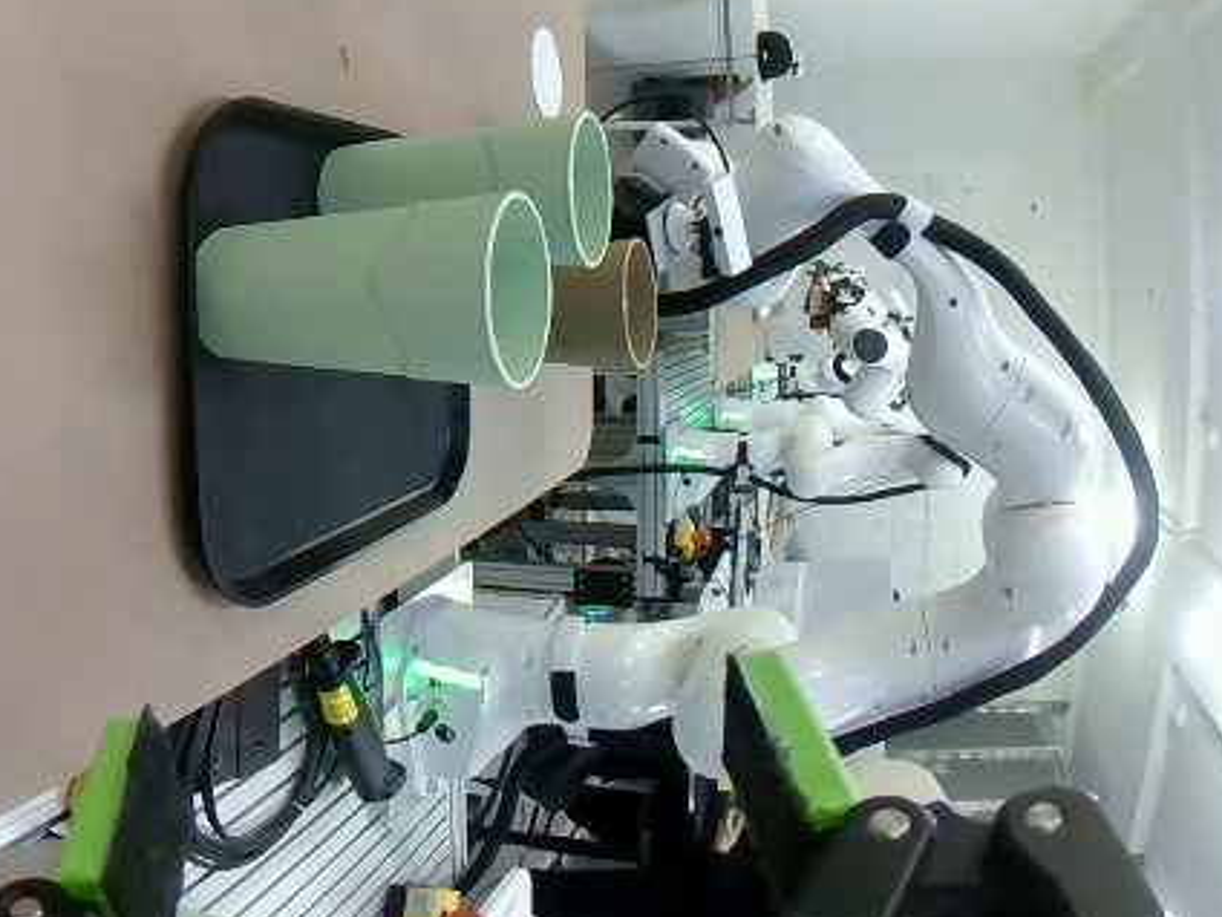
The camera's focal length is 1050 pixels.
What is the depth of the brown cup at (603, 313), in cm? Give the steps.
Physical size ≈ 8.3 cm
Endpoints: (598, 366), (611, 243)
Apparent size = √((611 - 598)² + (366 - 243)²) = 124 px
Depth = focal length · physical size / apparent size = 1050 · 8.3 / 124 = 70.3 cm
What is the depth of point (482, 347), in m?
0.429
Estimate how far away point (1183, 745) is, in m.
2.687
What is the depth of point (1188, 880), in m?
2.456
